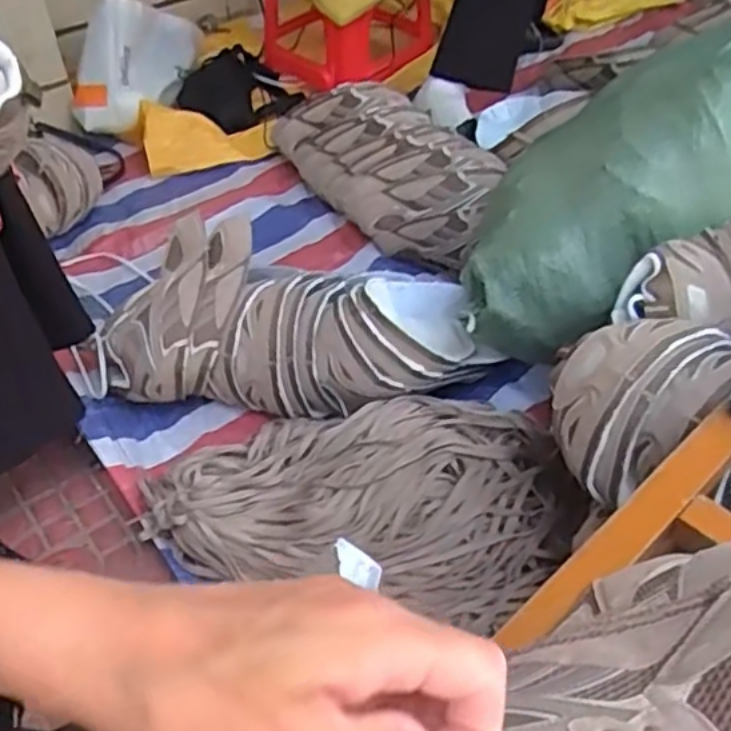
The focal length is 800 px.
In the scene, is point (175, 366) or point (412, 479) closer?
point (412, 479)

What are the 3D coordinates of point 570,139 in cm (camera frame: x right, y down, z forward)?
(27.0, -29.8, 106.7)

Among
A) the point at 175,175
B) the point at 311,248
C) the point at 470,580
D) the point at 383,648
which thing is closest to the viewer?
the point at 383,648

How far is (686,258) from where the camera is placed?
31.19 inches

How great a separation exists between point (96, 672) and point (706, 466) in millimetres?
498

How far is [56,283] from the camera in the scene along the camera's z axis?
3.055 ft

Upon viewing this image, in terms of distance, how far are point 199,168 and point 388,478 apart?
0.917 meters

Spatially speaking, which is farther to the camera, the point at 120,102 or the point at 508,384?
the point at 120,102

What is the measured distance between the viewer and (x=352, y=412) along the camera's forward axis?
0.976 meters

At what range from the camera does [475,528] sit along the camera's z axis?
2.784ft

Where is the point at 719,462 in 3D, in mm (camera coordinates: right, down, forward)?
(259, 71, 591)

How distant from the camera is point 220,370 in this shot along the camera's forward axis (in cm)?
101.3

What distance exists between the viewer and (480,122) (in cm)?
153.3

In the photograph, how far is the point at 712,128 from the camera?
915mm

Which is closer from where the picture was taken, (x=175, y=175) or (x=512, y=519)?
(x=512, y=519)

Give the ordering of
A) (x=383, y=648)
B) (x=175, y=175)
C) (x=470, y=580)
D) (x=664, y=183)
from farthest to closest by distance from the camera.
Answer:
1. (x=175, y=175)
2. (x=664, y=183)
3. (x=470, y=580)
4. (x=383, y=648)

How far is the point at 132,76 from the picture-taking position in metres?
1.620

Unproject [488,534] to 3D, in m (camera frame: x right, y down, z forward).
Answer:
(0.130, 0.179, 0.847)

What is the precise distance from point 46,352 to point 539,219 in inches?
23.10

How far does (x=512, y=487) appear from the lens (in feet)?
2.836

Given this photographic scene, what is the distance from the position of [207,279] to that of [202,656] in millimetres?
868

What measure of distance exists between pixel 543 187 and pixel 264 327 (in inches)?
15.24

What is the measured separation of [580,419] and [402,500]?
23.8 cm
